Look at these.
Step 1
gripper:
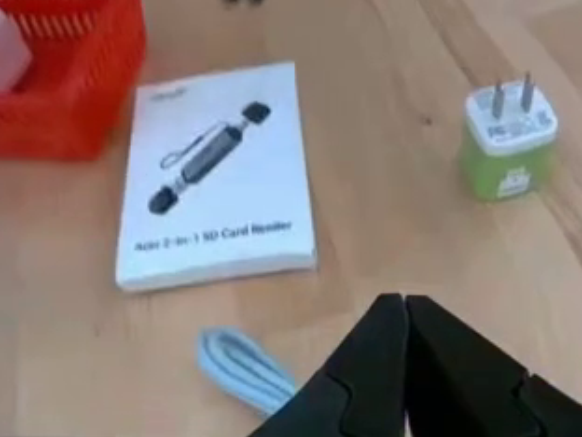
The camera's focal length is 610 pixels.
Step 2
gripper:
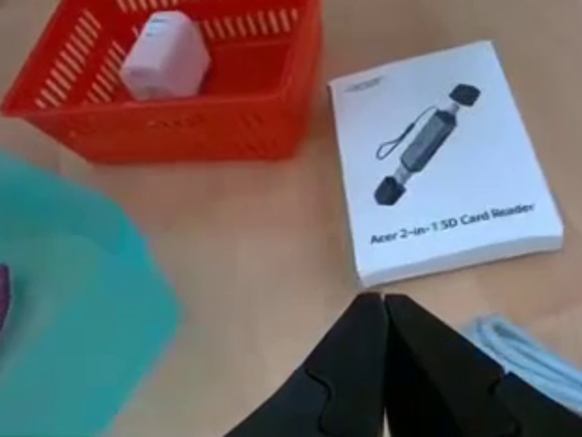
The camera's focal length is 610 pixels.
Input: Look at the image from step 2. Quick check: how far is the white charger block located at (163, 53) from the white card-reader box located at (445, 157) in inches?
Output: 6.2 inches
